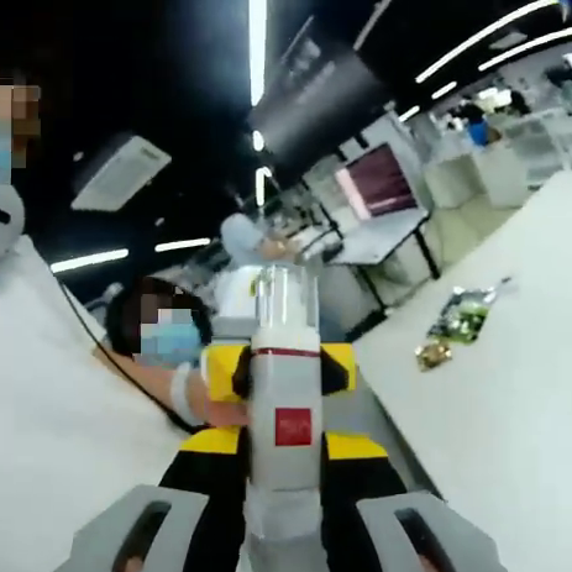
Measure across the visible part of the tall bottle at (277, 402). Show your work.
Physical size: about 2.8 cm
Endpoints: (249, 402), (321, 404)
Size in pixels = sqrt((321 - 249)^2 + (404 - 402)^2) = 72 px
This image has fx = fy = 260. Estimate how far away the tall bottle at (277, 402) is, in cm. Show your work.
Depth = focal length * physical size / size in pixels = 260 * 2.8 / 72 = 10.1 cm
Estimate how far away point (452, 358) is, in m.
0.37
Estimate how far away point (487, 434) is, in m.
0.22
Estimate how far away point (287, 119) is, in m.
0.72
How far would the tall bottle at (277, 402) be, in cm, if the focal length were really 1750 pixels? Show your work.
Depth = focal length * physical size / size in pixels = 1750 * 2.8 / 72 = 68.1 cm
